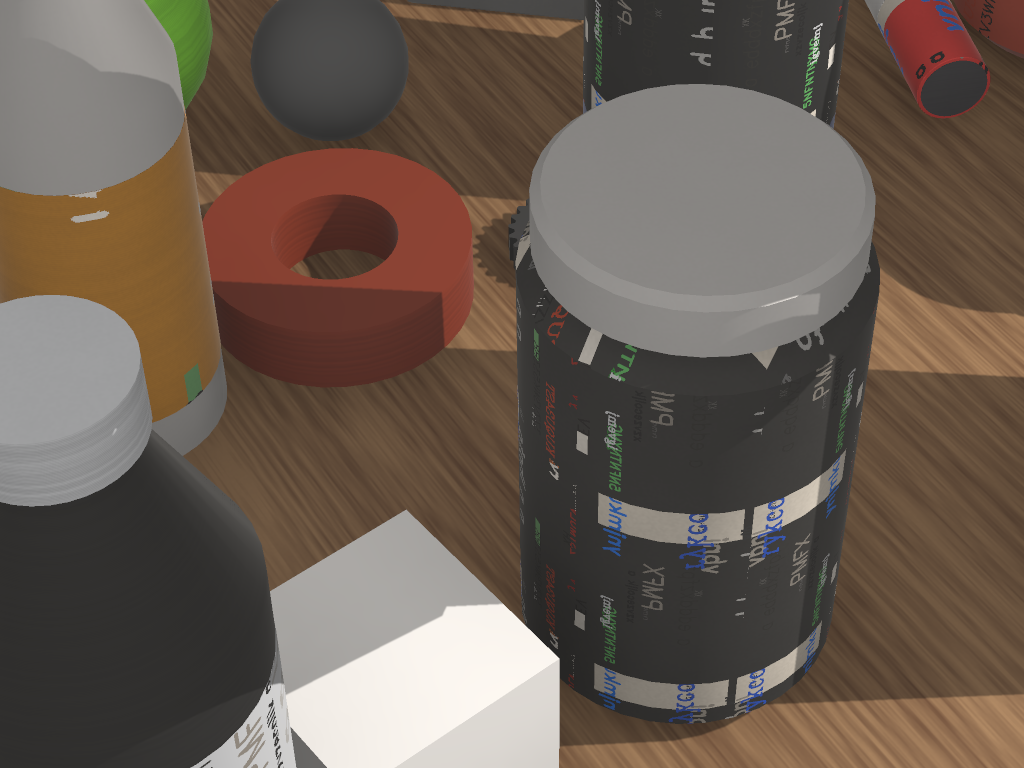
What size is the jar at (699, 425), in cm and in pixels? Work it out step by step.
Physical size ≈ 13.4 cm
Endpoints: (694, 84), (705, 722)
Apparent size = √((705 - 694)² + (722 - 84)²) = 638 px
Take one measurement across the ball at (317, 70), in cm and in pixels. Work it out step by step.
Physical size ≈ 4.1 cm
Endpoints: (252, 70), (407, 70)
Apparent size = 407 - 252 = 155 px
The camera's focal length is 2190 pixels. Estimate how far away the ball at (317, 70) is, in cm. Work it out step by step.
Distance from the camera = focal length · physical size / apparent size = 2190 · 4.1 / 155 = 57.9 cm
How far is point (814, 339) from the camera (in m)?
0.394
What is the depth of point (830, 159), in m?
0.404
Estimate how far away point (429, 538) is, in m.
0.441
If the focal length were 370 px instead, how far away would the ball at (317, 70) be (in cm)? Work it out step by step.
Distance from the camera = focal length · physical size / apparent size = 370 · 4.1 / 155 = 9.8 cm
